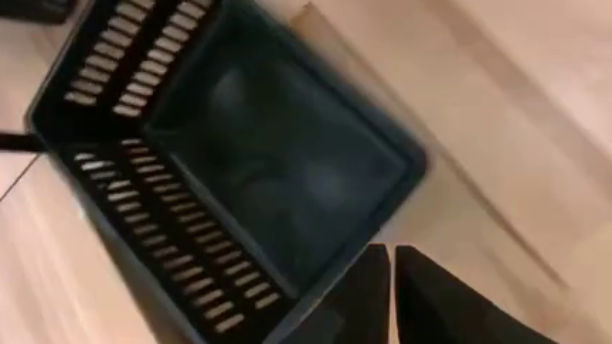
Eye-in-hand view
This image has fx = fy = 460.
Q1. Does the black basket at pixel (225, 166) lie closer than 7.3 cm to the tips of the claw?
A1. No.

